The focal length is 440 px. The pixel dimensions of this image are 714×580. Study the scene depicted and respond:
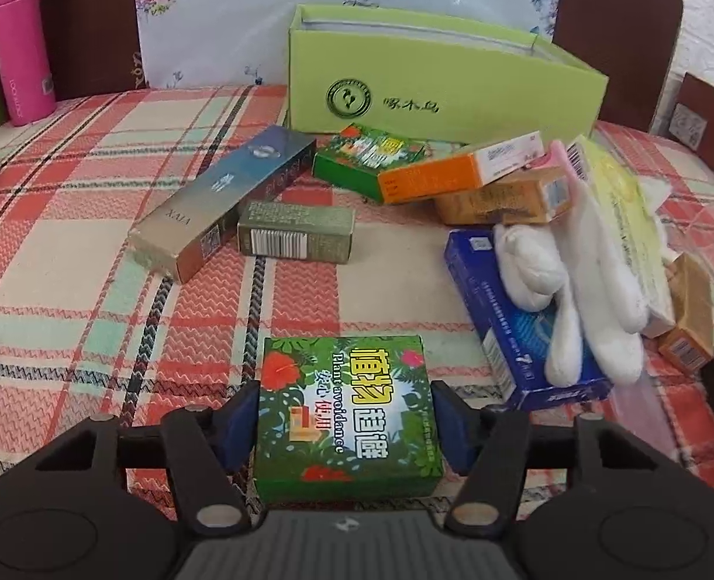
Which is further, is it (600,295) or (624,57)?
(624,57)

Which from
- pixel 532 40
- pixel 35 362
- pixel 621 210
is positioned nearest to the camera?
pixel 35 362

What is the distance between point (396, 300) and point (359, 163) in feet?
0.354

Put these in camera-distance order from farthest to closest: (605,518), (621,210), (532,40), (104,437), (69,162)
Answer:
1. (532,40)
2. (69,162)
3. (621,210)
4. (104,437)
5. (605,518)

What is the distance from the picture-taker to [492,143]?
0.768ft

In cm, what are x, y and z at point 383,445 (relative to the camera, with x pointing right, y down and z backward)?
(0.8, 4.8, -12.7)

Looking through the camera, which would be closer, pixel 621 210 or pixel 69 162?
pixel 621 210

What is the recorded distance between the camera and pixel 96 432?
3.19 inches

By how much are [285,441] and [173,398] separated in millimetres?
67

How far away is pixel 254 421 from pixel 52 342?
0.125 metres

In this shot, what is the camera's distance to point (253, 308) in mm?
207

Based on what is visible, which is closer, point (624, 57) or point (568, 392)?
point (568, 392)

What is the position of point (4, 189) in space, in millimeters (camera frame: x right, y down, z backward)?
(-282, -80, -257)

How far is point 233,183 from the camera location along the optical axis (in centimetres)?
24.6

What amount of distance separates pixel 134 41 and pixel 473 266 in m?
0.446

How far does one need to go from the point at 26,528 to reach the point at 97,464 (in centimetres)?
2.5

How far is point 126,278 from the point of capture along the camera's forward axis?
0.211m

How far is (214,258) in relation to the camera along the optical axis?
9.04 inches

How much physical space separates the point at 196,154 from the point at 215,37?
0.661ft

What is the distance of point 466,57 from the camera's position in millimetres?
296

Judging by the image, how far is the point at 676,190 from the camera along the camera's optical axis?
0.375m

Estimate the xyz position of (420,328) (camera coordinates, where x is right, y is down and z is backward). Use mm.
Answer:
(31, 19, -208)

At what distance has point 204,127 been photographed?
0.341 metres
